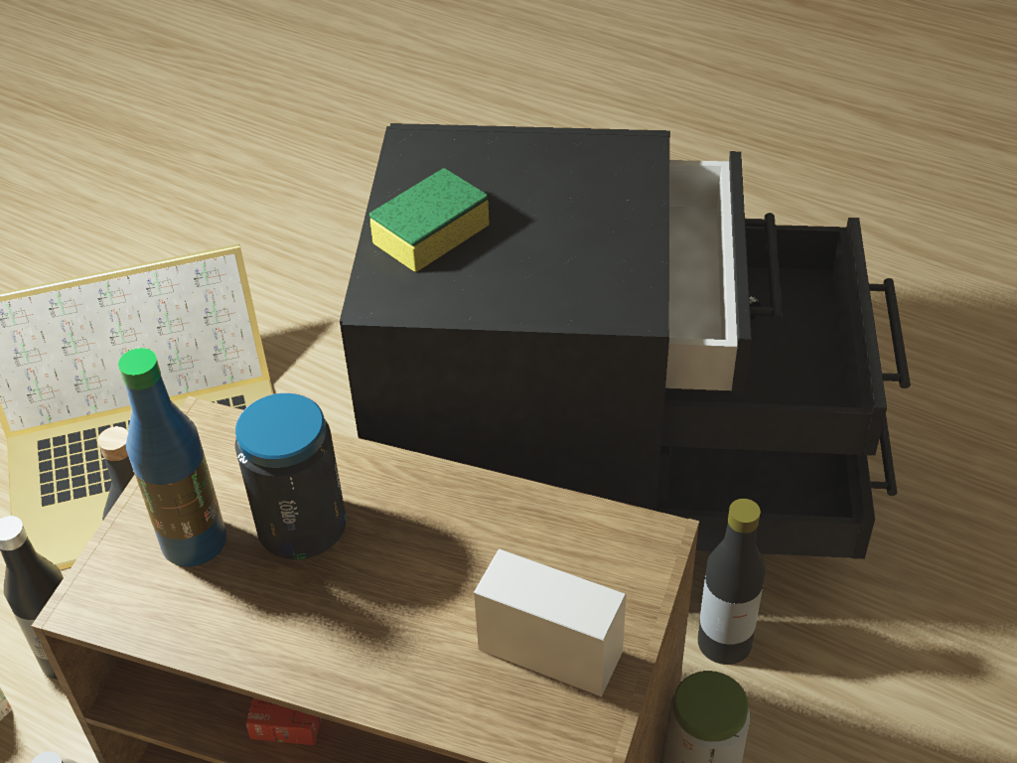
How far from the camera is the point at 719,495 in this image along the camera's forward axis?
1.539m

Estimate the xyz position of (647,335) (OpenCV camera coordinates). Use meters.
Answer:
(0.125, -0.042, 1.242)

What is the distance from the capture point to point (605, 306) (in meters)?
1.271

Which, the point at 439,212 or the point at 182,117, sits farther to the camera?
the point at 182,117

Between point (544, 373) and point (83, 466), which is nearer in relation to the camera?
point (544, 373)

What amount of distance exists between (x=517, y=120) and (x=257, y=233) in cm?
47.0

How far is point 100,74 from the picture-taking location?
2.336 m

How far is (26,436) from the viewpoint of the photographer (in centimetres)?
174.5

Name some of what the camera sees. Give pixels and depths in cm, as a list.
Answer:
- jar [707, 720]: 129.3 cm
- bottle [170, 466]: 113.4 cm

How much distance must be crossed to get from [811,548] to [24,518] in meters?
0.925

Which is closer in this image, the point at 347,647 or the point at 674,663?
the point at 347,647

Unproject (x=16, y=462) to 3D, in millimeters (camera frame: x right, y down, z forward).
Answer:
(-614, 101, 1716)

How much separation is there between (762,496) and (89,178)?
1.195 metres

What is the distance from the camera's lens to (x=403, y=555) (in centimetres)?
123.2

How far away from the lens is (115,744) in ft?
4.493

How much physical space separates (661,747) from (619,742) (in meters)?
0.323

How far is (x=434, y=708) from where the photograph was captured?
1124 mm

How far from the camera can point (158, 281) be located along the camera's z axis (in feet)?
5.492
